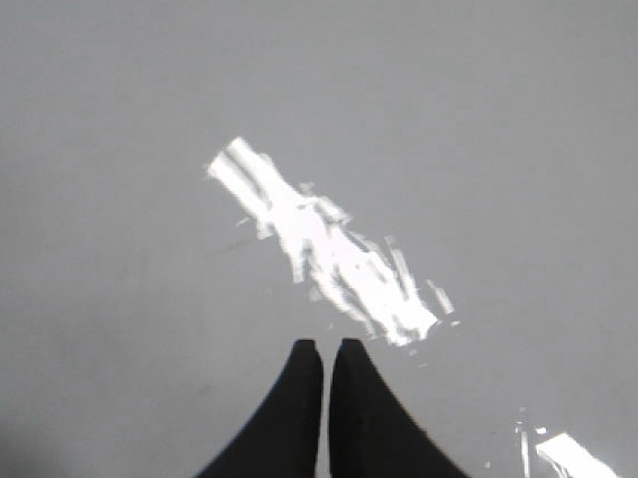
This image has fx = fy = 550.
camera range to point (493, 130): 28.0 centimetres.
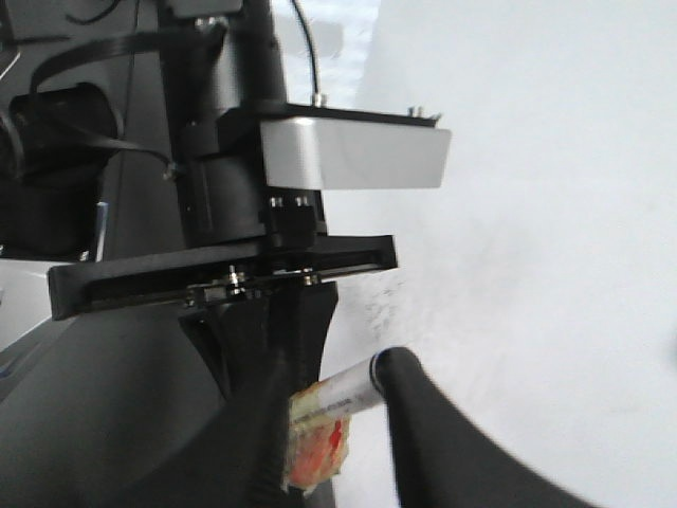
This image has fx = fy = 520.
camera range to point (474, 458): 7.5 centimetres.
